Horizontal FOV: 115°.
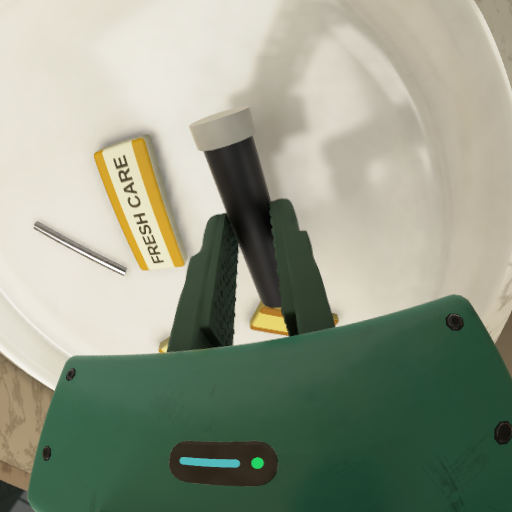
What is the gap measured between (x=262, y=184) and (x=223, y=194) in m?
0.019

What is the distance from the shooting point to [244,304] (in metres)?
0.277

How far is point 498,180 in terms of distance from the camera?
11.8cm

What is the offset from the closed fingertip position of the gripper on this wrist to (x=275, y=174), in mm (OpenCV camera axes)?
(17, -37, 43)

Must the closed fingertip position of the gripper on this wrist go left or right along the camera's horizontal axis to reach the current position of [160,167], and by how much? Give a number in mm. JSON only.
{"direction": "left", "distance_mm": 72}

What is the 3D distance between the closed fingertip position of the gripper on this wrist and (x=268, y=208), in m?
0.021

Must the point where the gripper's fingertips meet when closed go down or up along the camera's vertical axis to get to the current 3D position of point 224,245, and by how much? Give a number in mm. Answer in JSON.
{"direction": "down", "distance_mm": 21}

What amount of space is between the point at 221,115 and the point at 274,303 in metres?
0.116

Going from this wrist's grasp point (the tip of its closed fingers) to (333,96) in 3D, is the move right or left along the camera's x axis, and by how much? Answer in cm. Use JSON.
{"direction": "right", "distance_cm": 5.6}

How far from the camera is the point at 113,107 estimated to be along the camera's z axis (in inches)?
5.77

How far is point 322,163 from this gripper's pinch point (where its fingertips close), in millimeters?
79

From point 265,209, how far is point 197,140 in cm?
4.6

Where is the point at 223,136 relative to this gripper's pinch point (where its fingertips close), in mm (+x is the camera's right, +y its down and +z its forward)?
(-11, -22, -50)

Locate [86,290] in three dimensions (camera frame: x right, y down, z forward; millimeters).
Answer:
(-209, 43, 264)

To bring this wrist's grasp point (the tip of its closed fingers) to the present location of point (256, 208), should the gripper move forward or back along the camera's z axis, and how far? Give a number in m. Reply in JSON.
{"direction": "back", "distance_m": 0.024}

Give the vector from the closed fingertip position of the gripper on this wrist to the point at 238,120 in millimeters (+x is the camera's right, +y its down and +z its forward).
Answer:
(-5, -29, -51)

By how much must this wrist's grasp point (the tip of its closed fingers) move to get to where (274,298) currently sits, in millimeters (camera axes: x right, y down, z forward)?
(13, 53, 15)

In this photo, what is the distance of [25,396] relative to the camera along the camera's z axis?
0.495 m

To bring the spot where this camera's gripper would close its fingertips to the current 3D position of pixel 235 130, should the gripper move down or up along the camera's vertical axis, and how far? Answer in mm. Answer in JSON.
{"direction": "up", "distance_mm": 25}

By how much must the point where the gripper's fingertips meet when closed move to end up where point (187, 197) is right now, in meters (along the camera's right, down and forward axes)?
(-0.054, -0.022, 0.053)
